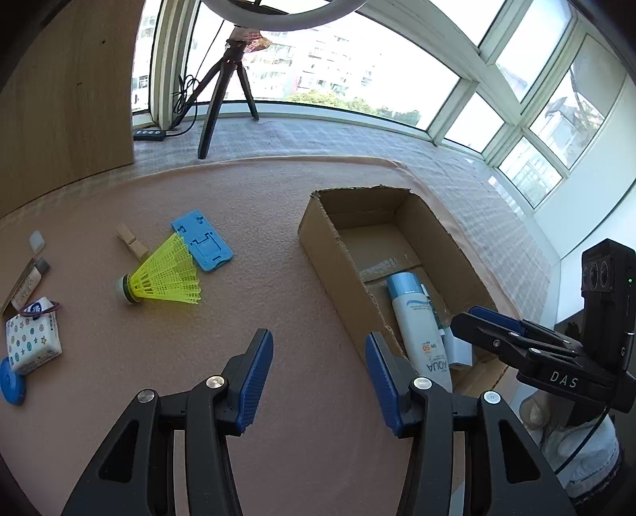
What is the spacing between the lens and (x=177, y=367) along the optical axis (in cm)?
16.2

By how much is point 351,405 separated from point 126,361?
0.655 ft

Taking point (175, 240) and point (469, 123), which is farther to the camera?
point (469, 123)

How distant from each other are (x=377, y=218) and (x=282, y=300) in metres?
0.179

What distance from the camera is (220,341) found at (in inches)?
7.39

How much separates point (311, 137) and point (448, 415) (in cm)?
50.4

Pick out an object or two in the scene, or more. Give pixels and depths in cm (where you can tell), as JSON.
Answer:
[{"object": "pink tabletop", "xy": [247, 222], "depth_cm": 26.6}, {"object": "window", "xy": [358, 72]}, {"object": "yellow shuttlecock", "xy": [161, 280], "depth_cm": 15.8}]

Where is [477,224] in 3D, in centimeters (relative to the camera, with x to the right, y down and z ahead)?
(38.9, -11.4, 50.2)

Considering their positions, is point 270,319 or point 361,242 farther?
point 361,242

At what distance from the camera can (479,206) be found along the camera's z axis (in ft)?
1.907

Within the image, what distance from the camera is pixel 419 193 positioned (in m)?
0.450

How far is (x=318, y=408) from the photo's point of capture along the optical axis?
0.183m

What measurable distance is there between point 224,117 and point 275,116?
114 millimetres

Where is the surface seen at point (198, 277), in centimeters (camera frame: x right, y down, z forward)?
(-11.4, 0.7, 21.1)

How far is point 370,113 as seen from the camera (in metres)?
0.610

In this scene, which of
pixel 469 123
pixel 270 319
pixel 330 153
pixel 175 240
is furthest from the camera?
pixel 469 123

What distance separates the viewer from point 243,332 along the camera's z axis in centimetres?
19.9

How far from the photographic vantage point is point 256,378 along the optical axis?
0.085 metres
